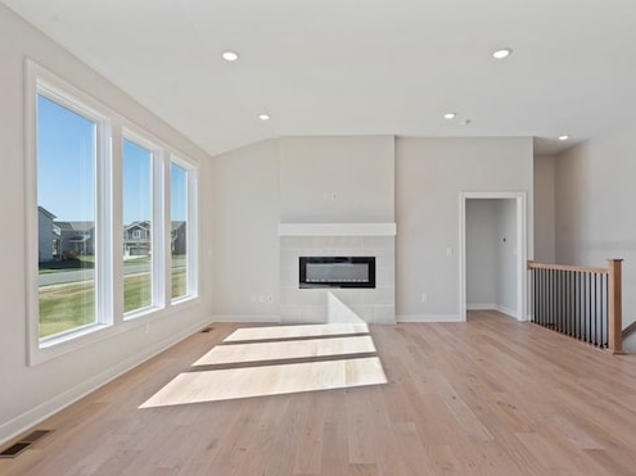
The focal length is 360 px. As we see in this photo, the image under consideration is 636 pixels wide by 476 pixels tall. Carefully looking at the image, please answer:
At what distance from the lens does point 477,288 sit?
674 cm

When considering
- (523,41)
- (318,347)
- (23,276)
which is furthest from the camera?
(318,347)

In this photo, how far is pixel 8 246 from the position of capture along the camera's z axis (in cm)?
244

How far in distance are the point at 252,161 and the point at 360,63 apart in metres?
3.09

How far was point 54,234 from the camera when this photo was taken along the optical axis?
2.95 metres

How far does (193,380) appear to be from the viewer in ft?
10.9

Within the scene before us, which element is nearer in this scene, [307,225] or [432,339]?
[432,339]

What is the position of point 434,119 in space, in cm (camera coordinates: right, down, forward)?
(165, -165, 493)

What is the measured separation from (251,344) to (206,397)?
1591 mm

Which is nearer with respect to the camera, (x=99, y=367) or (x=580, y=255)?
(x=99, y=367)

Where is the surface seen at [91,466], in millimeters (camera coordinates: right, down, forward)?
(-1231, 1257, 2024)

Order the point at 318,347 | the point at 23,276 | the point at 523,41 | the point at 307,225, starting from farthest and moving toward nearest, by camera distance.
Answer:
the point at 307,225
the point at 318,347
the point at 523,41
the point at 23,276

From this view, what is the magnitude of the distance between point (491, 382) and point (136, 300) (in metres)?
3.79

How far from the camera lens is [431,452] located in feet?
6.55

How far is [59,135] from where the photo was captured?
10.0 feet

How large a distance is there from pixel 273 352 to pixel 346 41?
129 inches

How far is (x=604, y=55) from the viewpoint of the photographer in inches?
126

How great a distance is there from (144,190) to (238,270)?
212 centimetres

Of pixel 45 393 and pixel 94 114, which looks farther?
pixel 94 114

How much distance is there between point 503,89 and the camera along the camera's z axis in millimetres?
3960

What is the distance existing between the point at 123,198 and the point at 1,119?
1.50m

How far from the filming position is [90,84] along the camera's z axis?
3288mm

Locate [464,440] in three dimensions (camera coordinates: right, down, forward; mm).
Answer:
(902, 1246, 2099)
